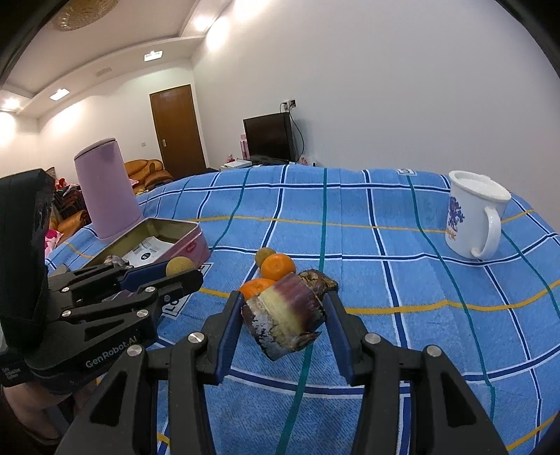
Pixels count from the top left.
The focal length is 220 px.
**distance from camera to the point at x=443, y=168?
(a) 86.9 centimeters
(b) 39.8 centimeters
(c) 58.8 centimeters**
a

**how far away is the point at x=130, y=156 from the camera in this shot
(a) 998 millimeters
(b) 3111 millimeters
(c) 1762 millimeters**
b

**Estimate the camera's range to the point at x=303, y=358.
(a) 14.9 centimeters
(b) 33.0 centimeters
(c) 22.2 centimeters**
a

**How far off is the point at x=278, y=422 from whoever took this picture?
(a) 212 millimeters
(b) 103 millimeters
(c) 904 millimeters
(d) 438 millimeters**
b

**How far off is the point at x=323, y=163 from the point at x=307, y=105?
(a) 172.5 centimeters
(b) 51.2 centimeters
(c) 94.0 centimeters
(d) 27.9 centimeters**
b

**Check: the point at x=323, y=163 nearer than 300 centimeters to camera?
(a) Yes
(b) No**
a

